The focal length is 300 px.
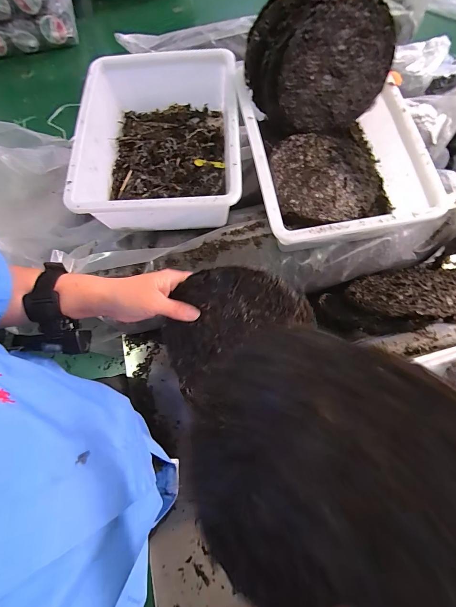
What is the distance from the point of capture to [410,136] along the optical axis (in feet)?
1.62

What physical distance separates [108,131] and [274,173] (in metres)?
0.33

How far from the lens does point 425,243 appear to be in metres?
0.59

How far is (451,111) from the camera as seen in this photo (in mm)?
626

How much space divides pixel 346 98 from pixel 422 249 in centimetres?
32.8

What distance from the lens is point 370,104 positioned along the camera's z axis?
0.54 metres

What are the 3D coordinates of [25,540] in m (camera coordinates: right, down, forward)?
(-0.122, 0.143, 0.183)

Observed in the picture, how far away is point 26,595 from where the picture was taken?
0.17m

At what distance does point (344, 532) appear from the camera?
17.2cm

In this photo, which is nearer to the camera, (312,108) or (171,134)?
(312,108)

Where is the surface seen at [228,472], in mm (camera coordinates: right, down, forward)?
(0, 120, 211)

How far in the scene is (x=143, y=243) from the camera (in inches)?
22.69

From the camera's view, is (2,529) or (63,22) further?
(63,22)

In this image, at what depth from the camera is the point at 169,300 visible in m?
0.35

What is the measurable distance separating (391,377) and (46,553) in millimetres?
230

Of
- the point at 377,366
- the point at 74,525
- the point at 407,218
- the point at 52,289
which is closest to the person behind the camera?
the point at 377,366

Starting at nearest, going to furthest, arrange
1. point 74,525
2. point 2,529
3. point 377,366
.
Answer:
point 377,366
point 2,529
point 74,525

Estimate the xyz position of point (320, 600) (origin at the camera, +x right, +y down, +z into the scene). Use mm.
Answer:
(55, 177, 177)

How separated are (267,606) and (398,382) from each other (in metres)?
0.17

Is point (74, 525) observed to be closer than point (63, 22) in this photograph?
Yes

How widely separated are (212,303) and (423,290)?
38.5 cm

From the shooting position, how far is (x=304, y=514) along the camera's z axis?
0.18 metres

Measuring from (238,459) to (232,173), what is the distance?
41.2 cm
